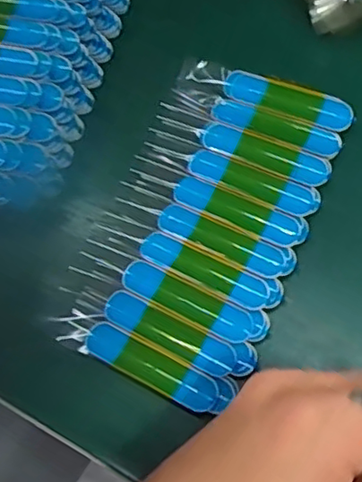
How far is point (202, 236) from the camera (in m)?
0.28
